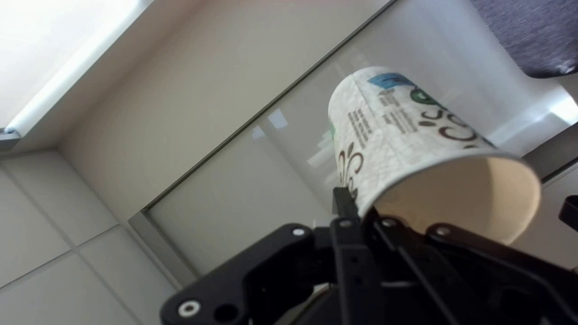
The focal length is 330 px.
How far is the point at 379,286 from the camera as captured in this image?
0.086 metres

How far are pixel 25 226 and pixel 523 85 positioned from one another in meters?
1.949

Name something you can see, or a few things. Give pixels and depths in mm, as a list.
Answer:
- white paper cup (393, 122): 153 mm

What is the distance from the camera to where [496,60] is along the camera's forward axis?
1.321 meters

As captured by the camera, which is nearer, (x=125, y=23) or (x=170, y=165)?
(x=125, y=23)

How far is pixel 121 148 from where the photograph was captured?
59.39 inches

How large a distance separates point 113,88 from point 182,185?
0.525m

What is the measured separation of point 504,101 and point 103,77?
1.640 metres

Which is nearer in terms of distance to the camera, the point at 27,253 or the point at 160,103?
the point at 27,253

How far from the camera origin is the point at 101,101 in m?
1.494

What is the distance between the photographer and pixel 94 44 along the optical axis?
123.1 centimetres

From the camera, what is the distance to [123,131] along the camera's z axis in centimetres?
150.0

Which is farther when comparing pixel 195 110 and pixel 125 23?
pixel 195 110

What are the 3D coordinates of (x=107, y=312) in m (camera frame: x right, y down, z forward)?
(-0.671, 0.540, 1.211)

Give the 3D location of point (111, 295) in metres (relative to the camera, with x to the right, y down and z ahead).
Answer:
(-0.690, 0.501, 1.272)

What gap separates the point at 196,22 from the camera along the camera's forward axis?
1413mm

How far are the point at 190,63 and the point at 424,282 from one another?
1507 millimetres

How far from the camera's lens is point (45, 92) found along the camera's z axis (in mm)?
1263
